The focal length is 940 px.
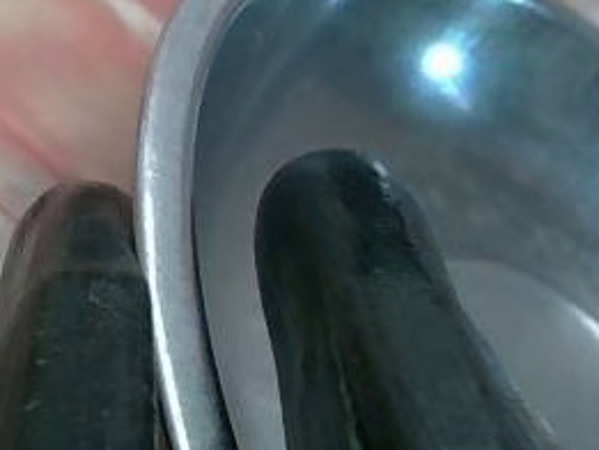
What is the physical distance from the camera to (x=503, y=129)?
207 mm

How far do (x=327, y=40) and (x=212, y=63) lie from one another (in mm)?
46

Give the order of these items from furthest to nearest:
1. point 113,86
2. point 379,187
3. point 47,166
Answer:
point 113,86, point 47,166, point 379,187

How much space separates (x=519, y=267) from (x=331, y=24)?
0.07m

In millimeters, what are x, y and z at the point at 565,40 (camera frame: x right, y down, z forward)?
(54, -39, 202)

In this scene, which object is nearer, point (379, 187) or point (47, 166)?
point (379, 187)

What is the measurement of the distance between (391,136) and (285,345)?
10.9 cm

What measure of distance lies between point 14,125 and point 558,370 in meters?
0.12

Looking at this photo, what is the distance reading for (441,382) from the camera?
6.9cm

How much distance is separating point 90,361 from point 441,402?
0.081ft

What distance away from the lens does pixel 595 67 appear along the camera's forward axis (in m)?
0.21

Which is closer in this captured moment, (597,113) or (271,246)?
(271,246)

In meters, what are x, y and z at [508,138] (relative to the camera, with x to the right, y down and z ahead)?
(0.044, -0.019, 0.208)

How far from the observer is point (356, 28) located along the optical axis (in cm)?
17.9

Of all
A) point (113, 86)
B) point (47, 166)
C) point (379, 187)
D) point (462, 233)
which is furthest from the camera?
point (462, 233)

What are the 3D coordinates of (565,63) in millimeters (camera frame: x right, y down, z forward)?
(55, -34, 205)

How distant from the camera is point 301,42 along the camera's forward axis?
0.17 meters

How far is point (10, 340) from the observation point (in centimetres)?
7.0

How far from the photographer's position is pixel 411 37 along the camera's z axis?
18.9 cm

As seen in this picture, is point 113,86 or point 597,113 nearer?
point 113,86

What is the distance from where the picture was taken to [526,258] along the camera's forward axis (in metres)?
0.21

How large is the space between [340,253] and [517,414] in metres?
0.02

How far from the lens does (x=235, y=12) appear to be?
138mm
